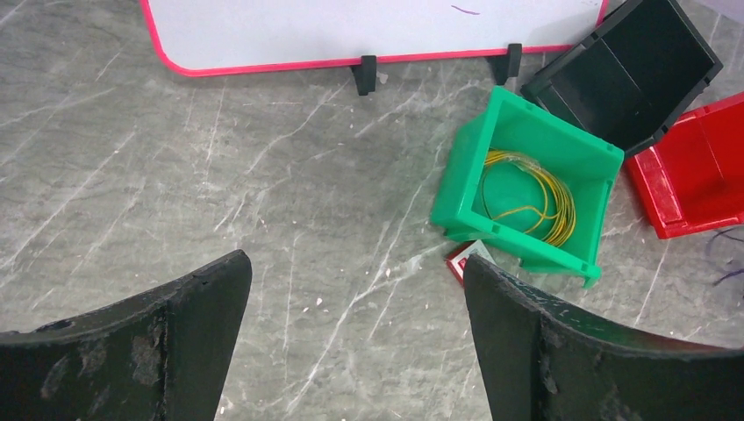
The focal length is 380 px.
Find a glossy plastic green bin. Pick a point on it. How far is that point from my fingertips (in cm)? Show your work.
Where the fingertips would meet: at (355, 257), depth ≈ 14.9 cm
Glossy plastic green bin: at (515, 127), depth ≈ 34.4 cm
Forward = object depth - fingertip depth = 34.4 - 14.9 = 19.5 cm
Right of the fingertips ≈ 13.8 cm
Down from the fingertips ≈ -9.5 cm
Straight-line distance = √(forward² + right² + down²) = √(19.5² + 13.8² + (-9.5)²) = 25.7 cm
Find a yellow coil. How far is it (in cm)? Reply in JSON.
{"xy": [564, 218], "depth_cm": 38.7}
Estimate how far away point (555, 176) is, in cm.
39.2
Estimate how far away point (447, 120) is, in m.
0.387
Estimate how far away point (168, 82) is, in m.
0.319
